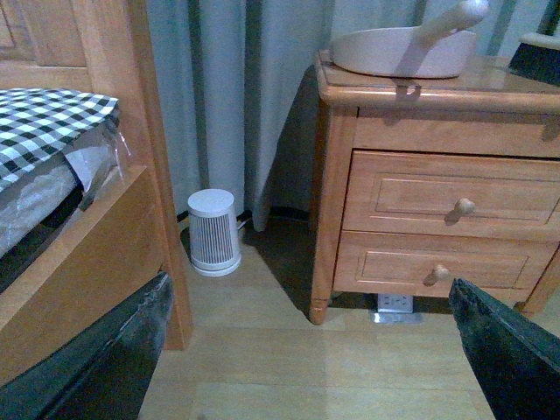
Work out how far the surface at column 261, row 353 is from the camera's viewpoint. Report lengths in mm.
705
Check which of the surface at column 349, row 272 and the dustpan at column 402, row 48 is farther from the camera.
surface at column 349, row 272
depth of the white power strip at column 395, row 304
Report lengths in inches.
31.3
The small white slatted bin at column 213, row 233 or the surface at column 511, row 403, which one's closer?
surface at column 511, row 403
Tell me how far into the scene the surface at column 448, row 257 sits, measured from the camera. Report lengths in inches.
25.0
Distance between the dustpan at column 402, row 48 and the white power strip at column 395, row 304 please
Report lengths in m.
0.540
